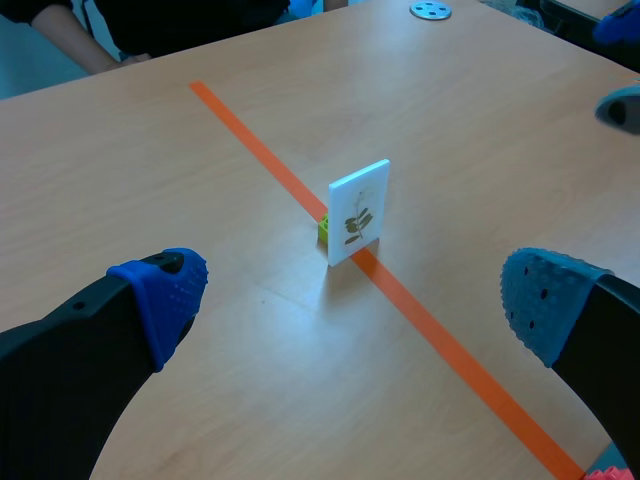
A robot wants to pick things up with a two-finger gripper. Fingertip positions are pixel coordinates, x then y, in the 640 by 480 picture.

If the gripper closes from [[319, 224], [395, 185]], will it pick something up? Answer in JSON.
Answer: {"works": true}

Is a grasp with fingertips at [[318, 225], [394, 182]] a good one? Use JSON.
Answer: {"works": true}

